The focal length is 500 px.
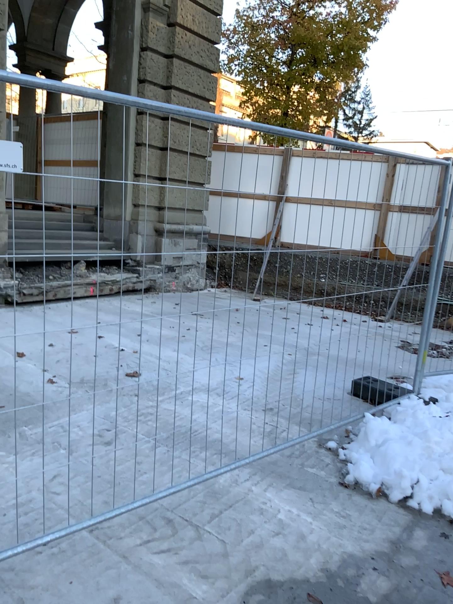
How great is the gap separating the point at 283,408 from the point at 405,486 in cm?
128

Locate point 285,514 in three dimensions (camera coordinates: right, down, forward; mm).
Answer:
(312, 1143, 2631)

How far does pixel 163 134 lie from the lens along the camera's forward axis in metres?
2.09

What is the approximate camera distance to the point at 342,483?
296cm

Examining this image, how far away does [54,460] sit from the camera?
280cm

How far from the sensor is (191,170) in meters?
2.24

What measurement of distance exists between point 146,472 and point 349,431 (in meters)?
1.47

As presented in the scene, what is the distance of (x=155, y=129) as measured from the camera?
2068 millimetres

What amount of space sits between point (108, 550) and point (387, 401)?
8.62ft

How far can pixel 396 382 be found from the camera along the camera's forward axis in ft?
14.4

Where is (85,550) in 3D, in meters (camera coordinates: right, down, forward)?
(-0.64, 1.15, 2.28)

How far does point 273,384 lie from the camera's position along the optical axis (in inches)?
173

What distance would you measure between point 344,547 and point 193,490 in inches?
33.4

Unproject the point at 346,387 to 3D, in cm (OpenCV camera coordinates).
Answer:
(107, 81, 443)

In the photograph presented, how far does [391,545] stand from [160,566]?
1111 millimetres

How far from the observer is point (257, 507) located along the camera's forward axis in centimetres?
268

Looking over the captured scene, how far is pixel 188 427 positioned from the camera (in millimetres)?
3568
